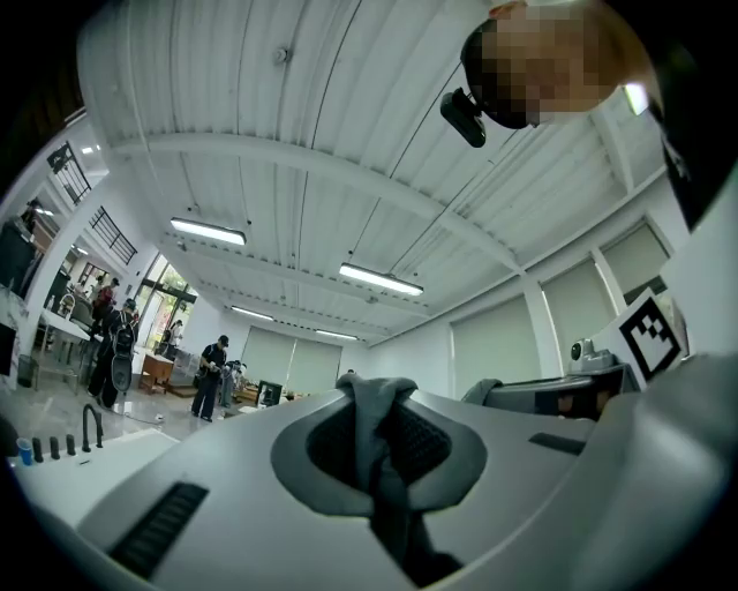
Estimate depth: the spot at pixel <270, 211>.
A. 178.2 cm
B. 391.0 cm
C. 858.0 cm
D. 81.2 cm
A
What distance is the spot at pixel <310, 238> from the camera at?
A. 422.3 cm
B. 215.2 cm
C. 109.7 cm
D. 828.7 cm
B
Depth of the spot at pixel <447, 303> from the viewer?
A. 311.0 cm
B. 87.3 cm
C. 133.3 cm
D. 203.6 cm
A
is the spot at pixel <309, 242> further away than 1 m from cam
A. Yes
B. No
A
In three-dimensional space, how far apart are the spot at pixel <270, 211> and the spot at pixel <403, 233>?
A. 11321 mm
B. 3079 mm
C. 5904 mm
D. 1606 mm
D
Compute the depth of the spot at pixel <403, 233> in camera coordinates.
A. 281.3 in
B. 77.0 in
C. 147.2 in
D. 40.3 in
B
